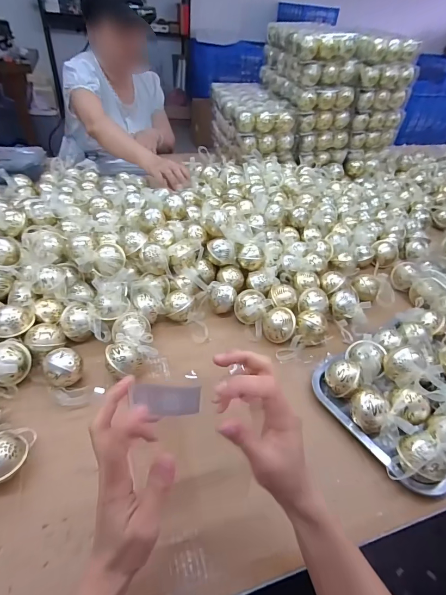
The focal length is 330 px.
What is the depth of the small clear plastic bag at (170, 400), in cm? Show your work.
Opposite edges: (131, 399), (200, 402)
Real span: about 5.9 cm
Apparent span = sqrt((200 - 131)^2 + (402 - 399)^2) = 69 px
Depth = focal length * real span / apparent span = 330 * 5.9 / 69 = 28.2 cm
